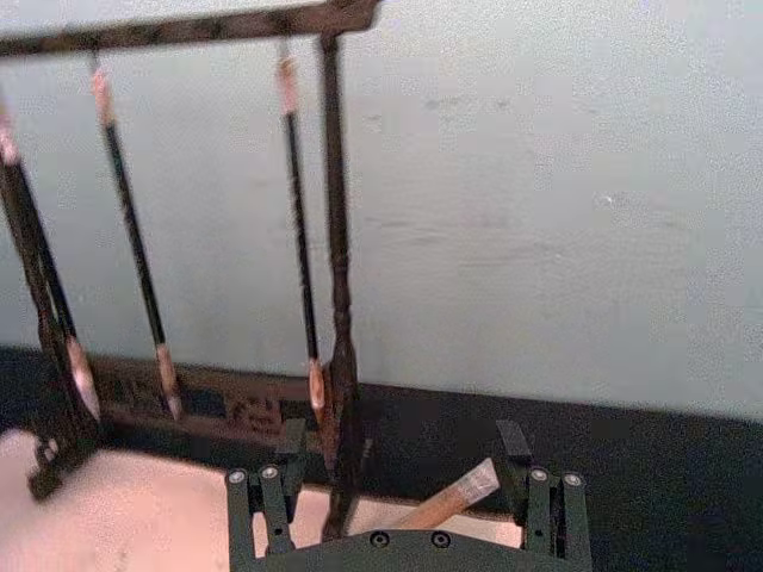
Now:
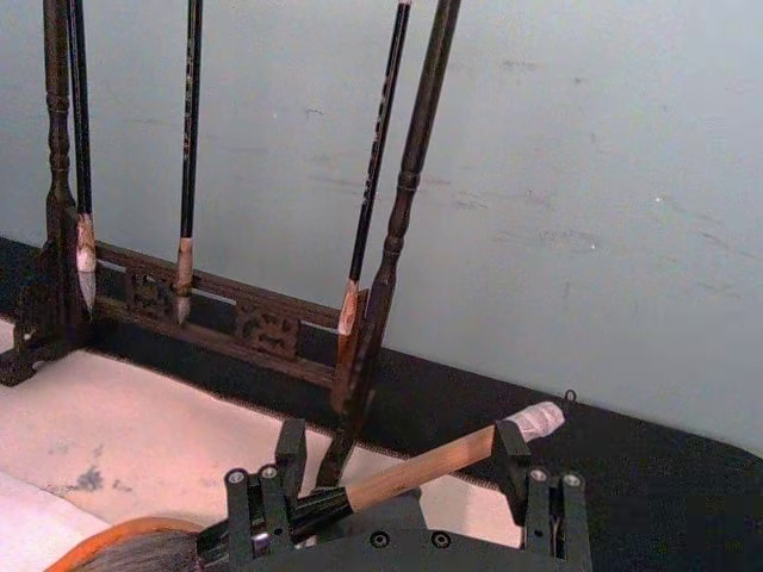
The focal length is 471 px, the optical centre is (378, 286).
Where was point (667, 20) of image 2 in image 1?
[571, 32]
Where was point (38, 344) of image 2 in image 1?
[59, 456]
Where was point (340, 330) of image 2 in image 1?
[314, 404]
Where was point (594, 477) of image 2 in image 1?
[599, 485]
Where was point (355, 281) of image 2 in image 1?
[315, 359]
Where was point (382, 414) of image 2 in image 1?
[385, 459]
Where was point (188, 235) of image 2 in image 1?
[162, 340]
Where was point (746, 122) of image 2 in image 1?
[675, 109]
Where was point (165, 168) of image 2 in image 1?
[148, 261]
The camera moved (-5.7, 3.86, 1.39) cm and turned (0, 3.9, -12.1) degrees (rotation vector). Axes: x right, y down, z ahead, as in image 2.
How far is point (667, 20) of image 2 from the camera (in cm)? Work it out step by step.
Match in image 1: (571, 32)
Lens distortion: small
With the camera's turn undone = (571, 32) rotated by (0, -3.9, 12.1) degrees = (582, 81)
Parallax in x = 582 - 667 = -85 px
Pixels from centre = 582 - 378 = 204 px
Depth = (focal length * move right - pixels from centre * move ahead) / parallax = (471 * (-5.7) - 204 * 1.39) / (-85) = (-2684.7 - 283.56) / (-85) = -2968.26 / (-85) = 34.9 cm
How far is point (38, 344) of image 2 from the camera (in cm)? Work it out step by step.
Match in image 1: (59, 456)
Lens distortion: small
With the camera's turn undone = (59, 456) rotated by (0, -3.9, 12.1) degrees = (-21, 387)
Parallax in x = -21 - 38 = -59 px
Pixels from centre = -21 - 378 = -399 px
Depth = (focal length * move right - pixels from centre * move ahead) / parallax = (471 * (-5.7) - (-399) * 1.39) / (-59) = (-2684.7 - (-554.61)) / (-59) = -2130.09 / (-59) = 36.1 cm
